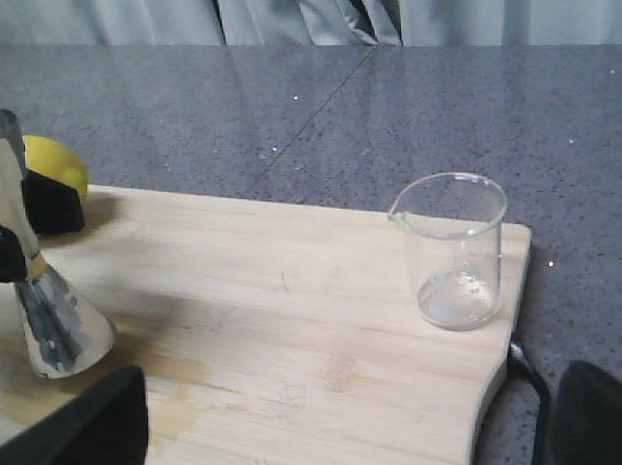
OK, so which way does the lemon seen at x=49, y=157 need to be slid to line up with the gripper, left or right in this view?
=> right
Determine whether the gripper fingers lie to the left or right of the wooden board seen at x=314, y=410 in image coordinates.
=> right
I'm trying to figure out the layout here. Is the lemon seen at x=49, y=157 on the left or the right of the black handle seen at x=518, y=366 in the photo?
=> left
